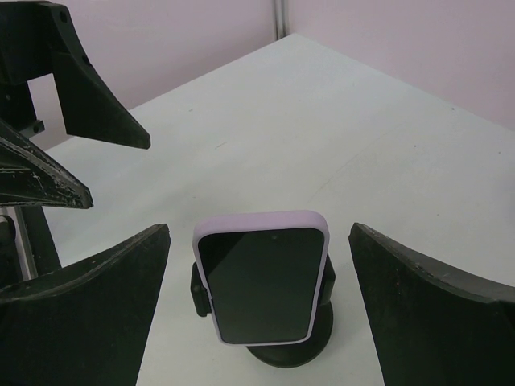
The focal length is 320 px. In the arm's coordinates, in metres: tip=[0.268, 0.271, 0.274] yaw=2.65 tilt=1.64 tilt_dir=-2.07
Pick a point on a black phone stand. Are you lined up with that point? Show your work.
Black phone stand: pixel (279, 355)
Going straight down, the gripper lands at: (275, 311)
Offset right in the image ≈ -0.007 m
Offset up in the image ≈ 0.012 m (measured parallel to the ground, though from here the point appears below the landing spot)
Image right, in the arm's axes = (cos(yaw), sin(yaw)) = (cos(2.65), sin(2.65)) = (-0.882, 0.472)
Image up, in the arm's axes = (-sin(yaw), cos(yaw)) = (-0.472, -0.882)
Move = offset right * image right + offset up * image up = -0.007 * (-0.882, 0.472) + 0.012 * (-0.472, -0.882) = (0.001, -0.014) m
New position = tip + move = (0.268, 0.271) + (0.001, -0.014) = (0.269, 0.257) m
Distance to move = sqrt(0.001^2 + (-0.014)^2) = 0.014 m
Lined up (within 0.02 m)? 0.014 < 0.02, so yes
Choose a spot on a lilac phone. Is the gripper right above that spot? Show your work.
Lilac phone: pixel (261, 260)
Going straight down, the gripper lands at: (275, 311)
Offset right in the image ≈ -0.003 m
Offset up in the image ≈ 0.008 m
Image right, in the arm's axes = (cos(yaw), sin(yaw)) = (cos(2.65), sin(2.65)) = (-0.882, 0.472)
Image up, in the arm's axes = (-sin(yaw), cos(yaw)) = (-0.472, -0.882)
Move = offset right * image right + offset up * image up = -0.003 * (-0.882, 0.472) + 0.008 * (-0.472, -0.882) = (-0.001, -0.008) m
New position = tip + move = (0.268, 0.271) + (-0.001, -0.008) = (0.267, 0.263) m
Distance to move = sqrt((-0.001)^2 + (-0.008)^2) = 0.008 m
Lined up (within 0.02 m)? 0.008 < 0.02, so yes
